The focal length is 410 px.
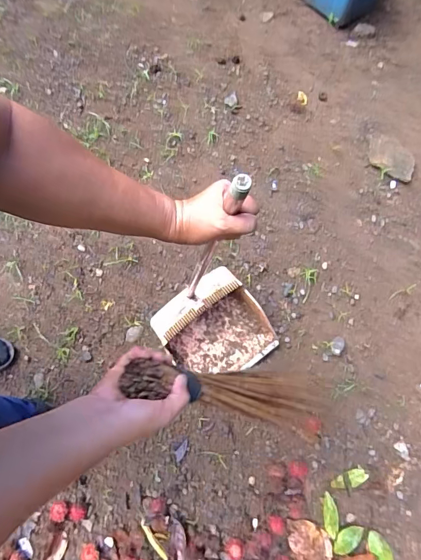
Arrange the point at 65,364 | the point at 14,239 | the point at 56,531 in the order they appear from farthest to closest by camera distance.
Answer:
1. the point at 14,239
2. the point at 65,364
3. the point at 56,531

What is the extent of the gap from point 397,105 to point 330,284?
0.701 m

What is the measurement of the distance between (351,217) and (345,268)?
17.2 centimetres

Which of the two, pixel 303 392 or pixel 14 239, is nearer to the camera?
pixel 303 392

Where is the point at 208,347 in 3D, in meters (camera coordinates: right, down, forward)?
(-0.006, 0.178, 1.119)

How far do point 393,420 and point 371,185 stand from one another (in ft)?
2.271

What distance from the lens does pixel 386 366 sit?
45.36 inches

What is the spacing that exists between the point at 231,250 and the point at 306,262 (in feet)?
0.734

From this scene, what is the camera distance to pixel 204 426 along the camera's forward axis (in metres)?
1.103

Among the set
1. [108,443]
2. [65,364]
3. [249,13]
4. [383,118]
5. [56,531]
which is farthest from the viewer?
[249,13]

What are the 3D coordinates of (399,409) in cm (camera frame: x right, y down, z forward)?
(48.3, 33.1, 112.9)

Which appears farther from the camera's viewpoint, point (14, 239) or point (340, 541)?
point (14, 239)

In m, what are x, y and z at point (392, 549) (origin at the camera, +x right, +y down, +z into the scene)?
(0.419, 0.622, 1.037)

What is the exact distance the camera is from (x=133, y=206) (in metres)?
0.402

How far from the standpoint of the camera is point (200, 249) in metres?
1.232

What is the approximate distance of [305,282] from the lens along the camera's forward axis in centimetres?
121.6

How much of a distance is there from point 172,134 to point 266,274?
0.570 meters

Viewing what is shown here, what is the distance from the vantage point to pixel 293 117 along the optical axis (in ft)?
4.537

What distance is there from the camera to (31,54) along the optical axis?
1537 mm

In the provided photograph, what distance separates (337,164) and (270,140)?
0.229 m

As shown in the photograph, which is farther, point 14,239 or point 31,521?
point 14,239

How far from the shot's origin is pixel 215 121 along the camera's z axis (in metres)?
1.375

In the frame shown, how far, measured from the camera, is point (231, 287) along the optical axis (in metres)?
1.051
